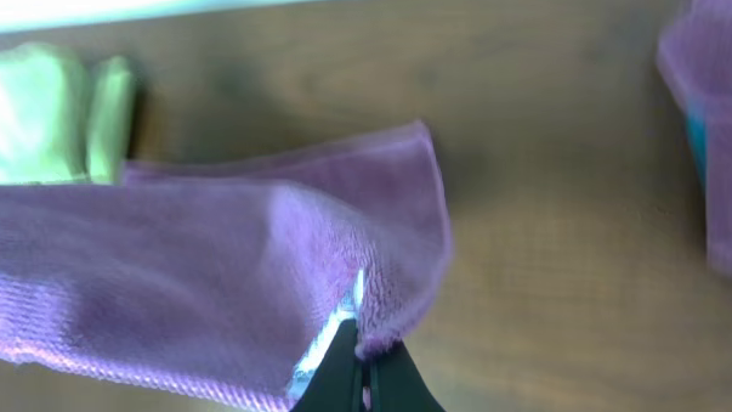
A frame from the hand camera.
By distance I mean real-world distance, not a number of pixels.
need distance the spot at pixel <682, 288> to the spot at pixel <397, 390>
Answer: Roughly 11 in
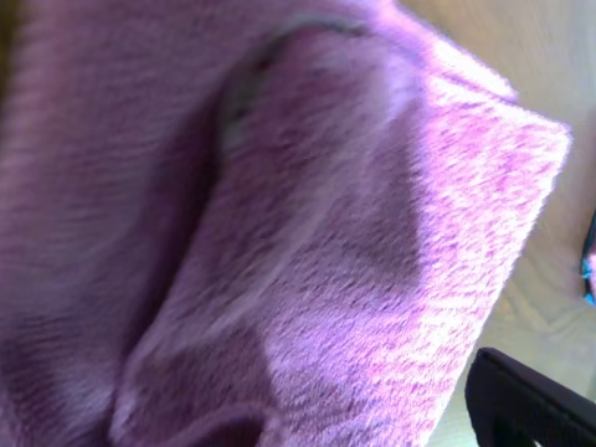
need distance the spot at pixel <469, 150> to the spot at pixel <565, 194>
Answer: Roughly 13 in
